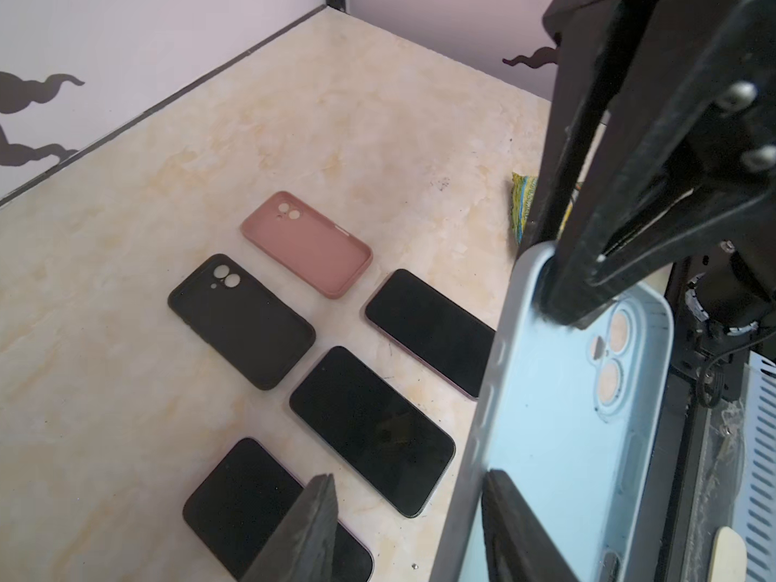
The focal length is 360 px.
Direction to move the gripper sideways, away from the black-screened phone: left.
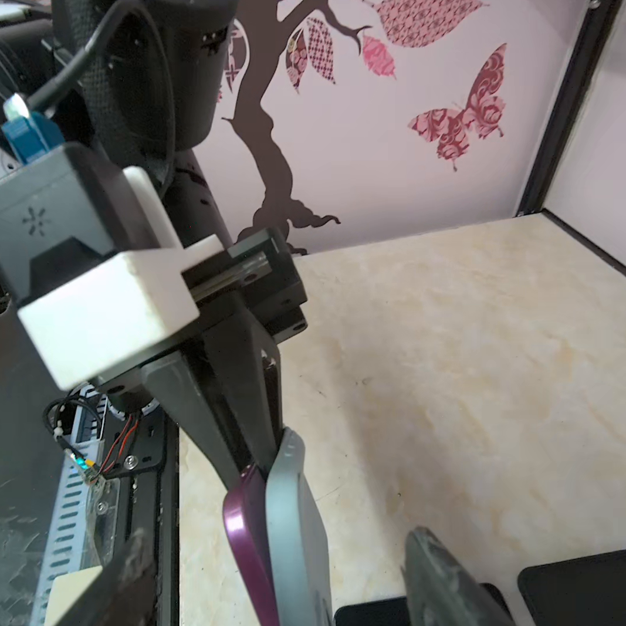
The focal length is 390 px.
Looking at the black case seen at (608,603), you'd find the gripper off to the left in this shot.
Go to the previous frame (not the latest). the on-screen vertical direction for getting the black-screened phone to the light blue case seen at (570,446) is down
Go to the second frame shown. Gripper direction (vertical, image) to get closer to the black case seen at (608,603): down.
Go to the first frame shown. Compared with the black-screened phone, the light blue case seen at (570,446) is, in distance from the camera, closer.
